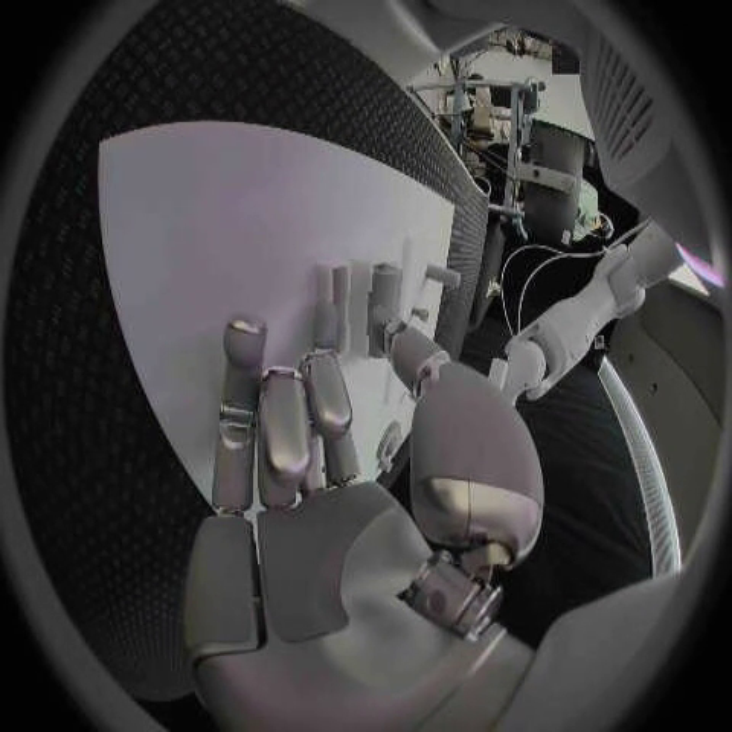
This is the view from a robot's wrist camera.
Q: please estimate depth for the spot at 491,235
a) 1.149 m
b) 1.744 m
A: a
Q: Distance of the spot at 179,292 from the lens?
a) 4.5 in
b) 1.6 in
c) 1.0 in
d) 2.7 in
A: d
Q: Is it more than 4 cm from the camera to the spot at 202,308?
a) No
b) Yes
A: b
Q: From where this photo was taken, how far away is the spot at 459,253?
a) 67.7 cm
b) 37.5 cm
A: b
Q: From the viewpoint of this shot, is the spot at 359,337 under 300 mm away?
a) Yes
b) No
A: a
